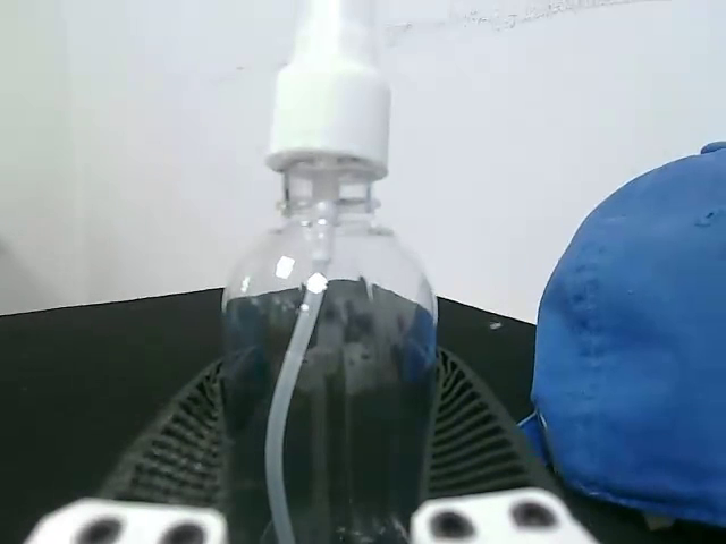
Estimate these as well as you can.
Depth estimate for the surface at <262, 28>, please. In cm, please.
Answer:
Looks like 59.6cm.
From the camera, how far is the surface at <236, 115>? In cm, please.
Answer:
That's 65.0cm.
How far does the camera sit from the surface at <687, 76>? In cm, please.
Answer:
33.5cm from the camera.
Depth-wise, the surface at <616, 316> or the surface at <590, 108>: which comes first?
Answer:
Pretty sure it's the surface at <616, 316>.
